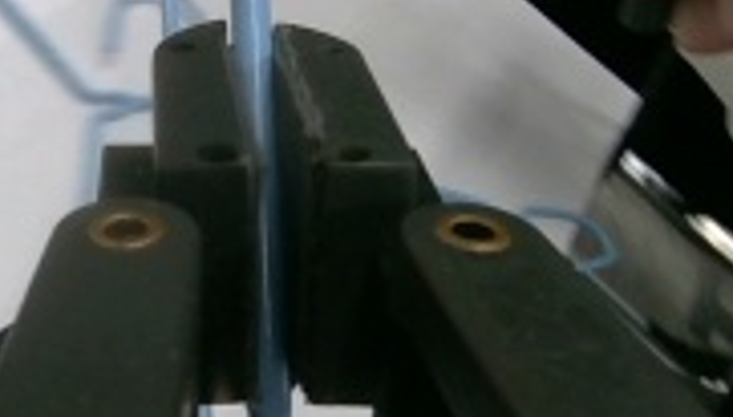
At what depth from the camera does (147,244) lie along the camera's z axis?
76mm

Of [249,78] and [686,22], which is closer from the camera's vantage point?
[249,78]

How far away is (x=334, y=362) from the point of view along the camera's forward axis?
0.311ft

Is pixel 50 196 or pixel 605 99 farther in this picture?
pixel 605 99

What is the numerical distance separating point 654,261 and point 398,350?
1.688 metres

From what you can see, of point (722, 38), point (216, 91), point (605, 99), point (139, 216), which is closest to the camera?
point (139, 216)

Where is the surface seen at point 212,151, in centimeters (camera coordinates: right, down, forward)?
(-1.7, -0.6, 9.2)

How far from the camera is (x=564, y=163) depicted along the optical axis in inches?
21.39

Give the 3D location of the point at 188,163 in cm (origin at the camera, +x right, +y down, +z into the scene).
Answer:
(-1.8, -0.5, 8.8)

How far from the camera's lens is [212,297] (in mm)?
91

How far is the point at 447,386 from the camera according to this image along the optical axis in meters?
0.074

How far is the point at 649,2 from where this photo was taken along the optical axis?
1.537 feet

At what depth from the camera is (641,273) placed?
1.658 m

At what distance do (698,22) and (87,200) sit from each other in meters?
0.310

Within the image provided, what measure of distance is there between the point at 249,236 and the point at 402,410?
0.90 inches

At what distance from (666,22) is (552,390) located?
447mm

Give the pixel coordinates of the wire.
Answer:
(245, 2)

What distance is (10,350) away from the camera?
0.203 feet
